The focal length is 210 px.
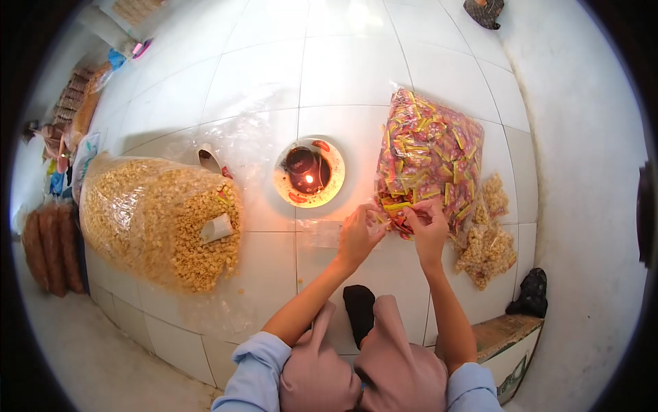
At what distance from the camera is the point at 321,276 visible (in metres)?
0.378

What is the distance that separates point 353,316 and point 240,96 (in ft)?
2.706

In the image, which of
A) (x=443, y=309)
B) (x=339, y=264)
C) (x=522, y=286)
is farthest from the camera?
(x=522, y=286)

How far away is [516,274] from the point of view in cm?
53.8

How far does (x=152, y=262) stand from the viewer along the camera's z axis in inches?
18.39

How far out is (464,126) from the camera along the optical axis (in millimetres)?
460

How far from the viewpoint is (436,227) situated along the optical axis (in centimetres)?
31.1

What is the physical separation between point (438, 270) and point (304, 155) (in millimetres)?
405

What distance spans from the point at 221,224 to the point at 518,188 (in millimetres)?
1021

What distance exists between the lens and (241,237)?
559 mm

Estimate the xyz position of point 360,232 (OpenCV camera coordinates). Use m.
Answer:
(0.053, 0.034, 0.392)

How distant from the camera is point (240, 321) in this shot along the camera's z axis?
563mm

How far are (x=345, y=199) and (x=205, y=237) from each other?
0.445 metres

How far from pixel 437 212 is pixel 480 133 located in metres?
0.400

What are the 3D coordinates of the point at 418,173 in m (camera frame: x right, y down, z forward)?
(0.222, -0.104, 0.502)

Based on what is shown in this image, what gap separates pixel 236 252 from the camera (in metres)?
0.549

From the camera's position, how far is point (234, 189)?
56.7cm

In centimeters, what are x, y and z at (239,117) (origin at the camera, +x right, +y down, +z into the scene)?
(-28.9, -29.9, 55.9)

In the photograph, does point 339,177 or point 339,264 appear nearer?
point 339,264

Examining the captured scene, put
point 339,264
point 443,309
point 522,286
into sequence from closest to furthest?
point 443,309
point 339,264
point 522,286

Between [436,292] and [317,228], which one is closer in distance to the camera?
[436,292]

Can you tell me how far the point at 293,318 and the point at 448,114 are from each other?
1.998 ft
